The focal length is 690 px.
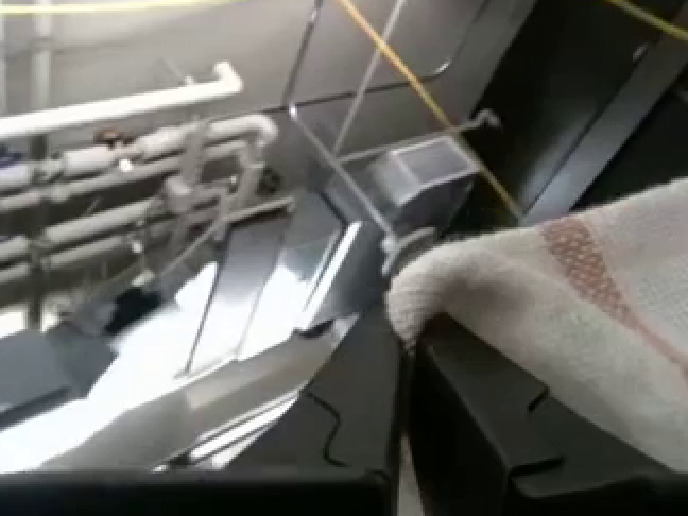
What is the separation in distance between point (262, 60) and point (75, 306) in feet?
3.610

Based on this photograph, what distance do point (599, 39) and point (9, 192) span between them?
2348 millimetres

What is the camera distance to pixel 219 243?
247.3cm

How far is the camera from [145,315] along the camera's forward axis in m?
2.483

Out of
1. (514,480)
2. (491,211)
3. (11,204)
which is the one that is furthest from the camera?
(491,211)

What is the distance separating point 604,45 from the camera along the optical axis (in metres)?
2.845

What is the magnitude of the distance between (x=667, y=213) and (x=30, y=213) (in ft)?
7.218

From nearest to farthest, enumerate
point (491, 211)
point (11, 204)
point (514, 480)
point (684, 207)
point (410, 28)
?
point (514, 480), point (684, 207), point (11, 204), point (410, 28), point (491, 211)

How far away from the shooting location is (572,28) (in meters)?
2.920

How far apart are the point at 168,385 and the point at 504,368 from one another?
3.108m

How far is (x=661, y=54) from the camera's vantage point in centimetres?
270.5

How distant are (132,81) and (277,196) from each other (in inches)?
29.86

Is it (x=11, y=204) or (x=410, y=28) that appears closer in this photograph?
(x=11, y=204)

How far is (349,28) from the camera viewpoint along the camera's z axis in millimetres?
2379

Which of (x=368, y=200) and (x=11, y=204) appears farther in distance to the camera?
(x=368, y=200)

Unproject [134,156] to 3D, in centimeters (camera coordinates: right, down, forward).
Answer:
(-63.7, -31.1, 206.8)

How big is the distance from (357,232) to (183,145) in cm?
91.6

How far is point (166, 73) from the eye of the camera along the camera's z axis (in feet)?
6.687

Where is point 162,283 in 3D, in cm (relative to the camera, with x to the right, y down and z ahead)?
(-64.9, 8.9, 245.0)

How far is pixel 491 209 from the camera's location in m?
3.313

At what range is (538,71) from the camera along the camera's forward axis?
3056mm

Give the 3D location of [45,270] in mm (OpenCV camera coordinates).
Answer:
(-983, 40, 2248)
